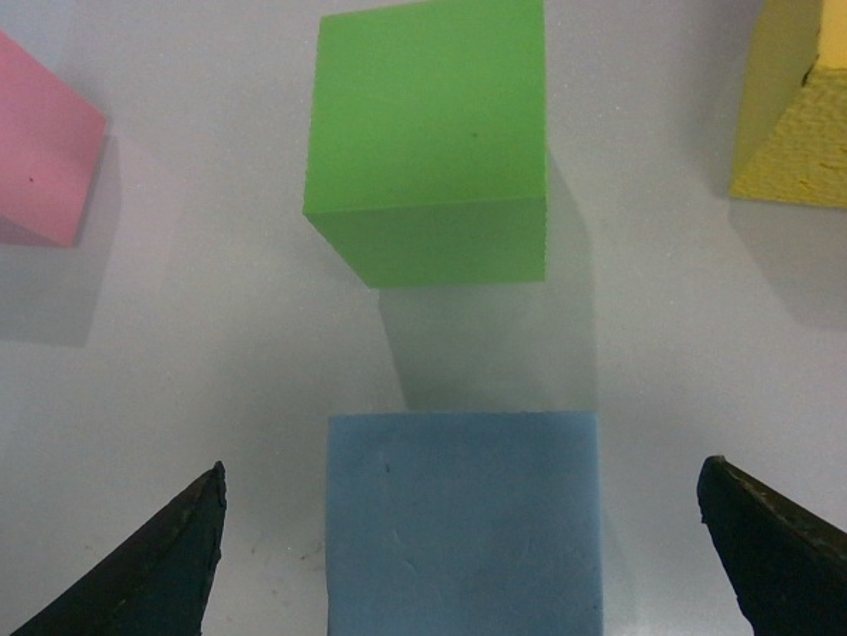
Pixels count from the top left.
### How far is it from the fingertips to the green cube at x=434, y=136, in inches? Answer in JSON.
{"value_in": 3.4}

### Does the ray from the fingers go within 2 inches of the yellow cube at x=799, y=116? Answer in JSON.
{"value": false}

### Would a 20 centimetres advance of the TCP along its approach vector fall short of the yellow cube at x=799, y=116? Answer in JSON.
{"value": false}

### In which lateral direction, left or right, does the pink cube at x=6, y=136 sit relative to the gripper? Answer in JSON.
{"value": "left"}

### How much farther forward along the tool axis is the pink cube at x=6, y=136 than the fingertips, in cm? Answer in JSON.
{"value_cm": 14.0}

